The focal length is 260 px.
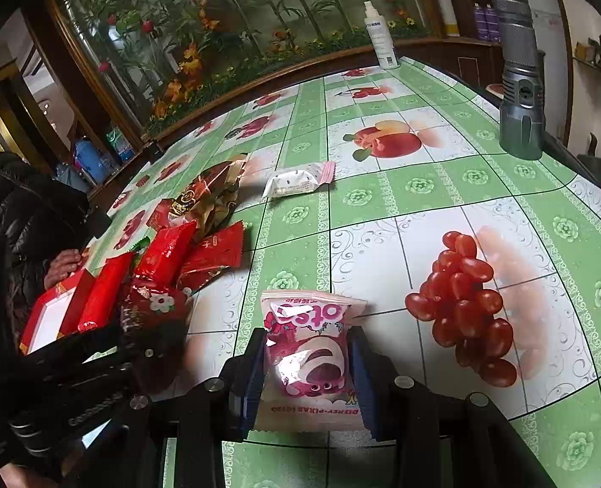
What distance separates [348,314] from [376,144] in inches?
7.57

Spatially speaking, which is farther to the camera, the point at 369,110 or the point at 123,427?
the point at 369,110

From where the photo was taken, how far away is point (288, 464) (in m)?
0.089

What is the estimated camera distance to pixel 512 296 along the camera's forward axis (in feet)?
0.331

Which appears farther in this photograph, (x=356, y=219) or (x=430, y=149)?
(x=430, y=149)

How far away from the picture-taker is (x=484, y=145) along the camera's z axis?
0.185 m

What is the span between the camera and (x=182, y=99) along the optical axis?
117.8 centimetres

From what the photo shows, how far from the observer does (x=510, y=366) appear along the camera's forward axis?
0.081 m

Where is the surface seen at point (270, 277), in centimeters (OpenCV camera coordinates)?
(-2.0, 2.3, 17.4)

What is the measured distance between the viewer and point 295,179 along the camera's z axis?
21.2 centimetres

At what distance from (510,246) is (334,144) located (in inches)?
8.01

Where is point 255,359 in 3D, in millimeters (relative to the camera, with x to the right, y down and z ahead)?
(-17, 43, 90)

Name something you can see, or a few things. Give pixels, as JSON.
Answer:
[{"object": "grey metal cylinder", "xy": [520, 75]}, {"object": "black jacket", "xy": [11, 214]}]

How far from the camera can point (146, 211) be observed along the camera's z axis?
0.385 m

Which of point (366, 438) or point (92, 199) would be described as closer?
point (366, 438)

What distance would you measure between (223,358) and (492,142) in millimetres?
291

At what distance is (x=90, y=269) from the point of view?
35.9cm

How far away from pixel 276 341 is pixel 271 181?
15.0 cm
